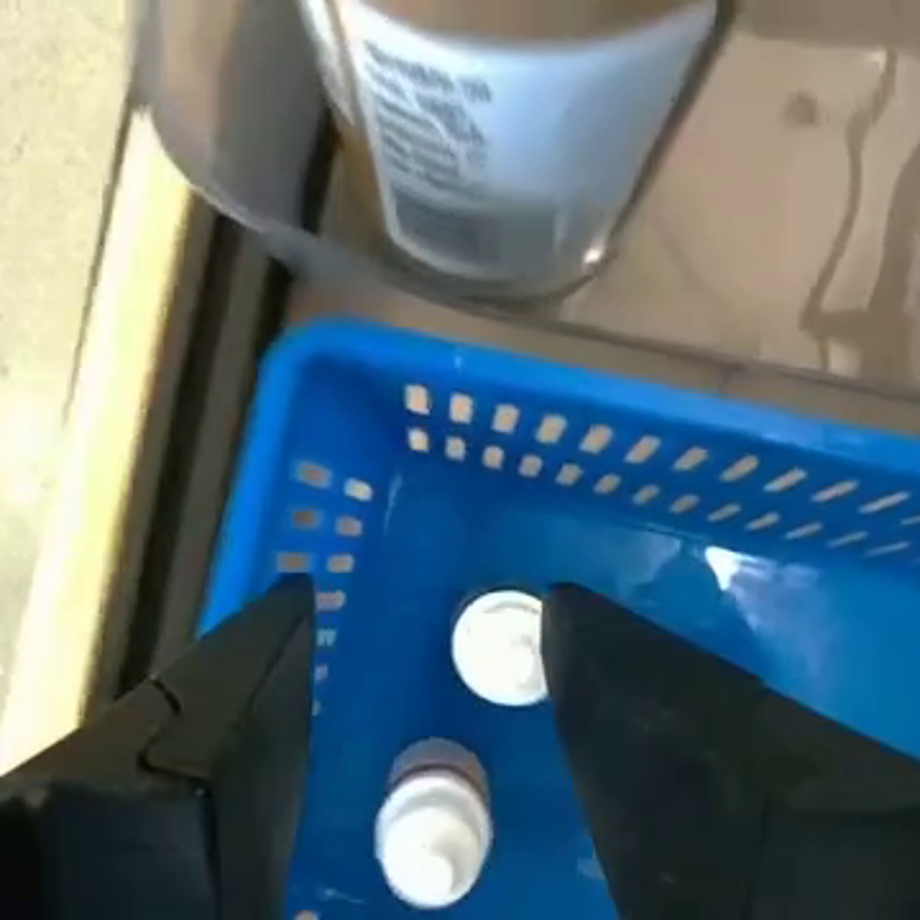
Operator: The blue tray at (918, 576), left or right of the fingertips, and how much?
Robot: 9.5 cm to the right
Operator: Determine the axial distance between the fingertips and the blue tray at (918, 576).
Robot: ~4.1 cm
